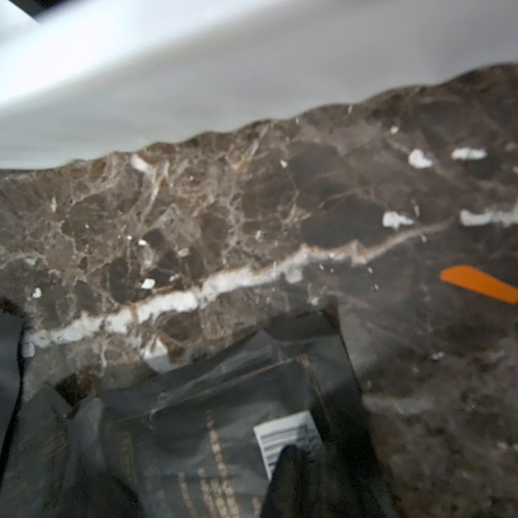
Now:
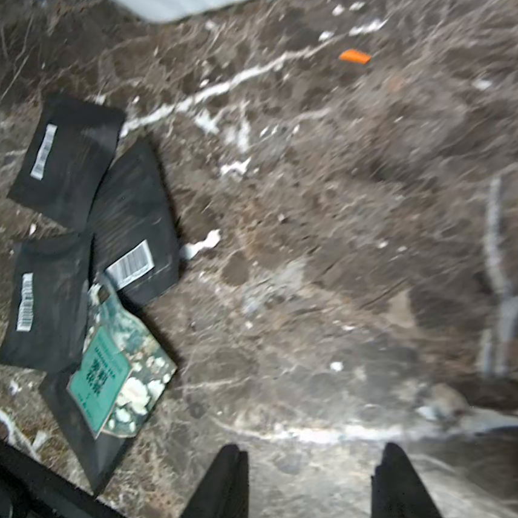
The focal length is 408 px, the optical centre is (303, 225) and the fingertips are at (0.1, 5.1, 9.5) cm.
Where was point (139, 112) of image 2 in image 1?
[46, 318]
